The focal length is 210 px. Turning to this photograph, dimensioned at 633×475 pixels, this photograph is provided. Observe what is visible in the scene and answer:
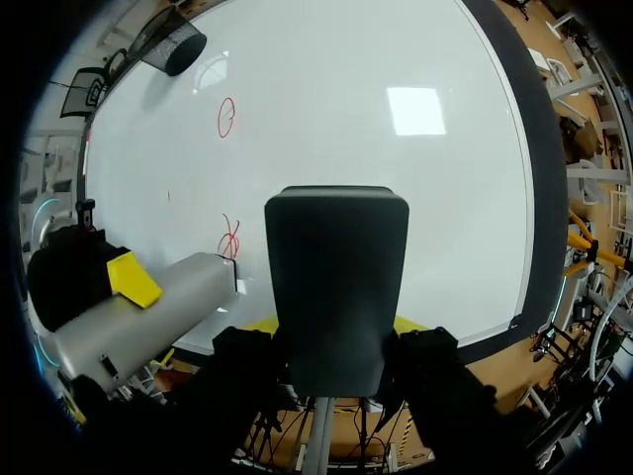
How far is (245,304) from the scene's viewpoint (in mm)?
220

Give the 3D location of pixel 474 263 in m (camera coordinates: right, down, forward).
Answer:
(0.155, 0.028, 0.186)

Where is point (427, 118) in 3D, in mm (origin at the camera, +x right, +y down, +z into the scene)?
(94, -116, 162)

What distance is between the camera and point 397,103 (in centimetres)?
16.3

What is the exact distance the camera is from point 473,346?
0.689ft

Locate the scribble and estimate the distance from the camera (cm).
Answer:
(229, 240), 20.6 cm

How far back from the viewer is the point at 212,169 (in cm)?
19.2

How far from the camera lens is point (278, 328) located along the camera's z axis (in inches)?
3.54

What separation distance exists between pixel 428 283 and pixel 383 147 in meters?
0.141

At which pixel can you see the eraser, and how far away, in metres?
[337, 281], 0.076 metres

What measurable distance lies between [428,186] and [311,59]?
7.06 inches

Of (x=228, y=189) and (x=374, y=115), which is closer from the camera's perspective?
(x=374, y=115)

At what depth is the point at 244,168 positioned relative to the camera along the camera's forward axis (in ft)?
0.619

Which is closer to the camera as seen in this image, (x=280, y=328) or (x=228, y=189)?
(x=280, y=328)

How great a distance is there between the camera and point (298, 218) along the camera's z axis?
69 mm

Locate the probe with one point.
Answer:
(147, 321)

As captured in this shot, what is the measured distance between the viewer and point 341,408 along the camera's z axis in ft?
4.059

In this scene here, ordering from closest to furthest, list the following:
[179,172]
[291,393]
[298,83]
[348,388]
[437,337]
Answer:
[437,337]
[348,388]
[298,83]
[179,172]
[291,393]

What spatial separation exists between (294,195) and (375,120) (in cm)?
14.7
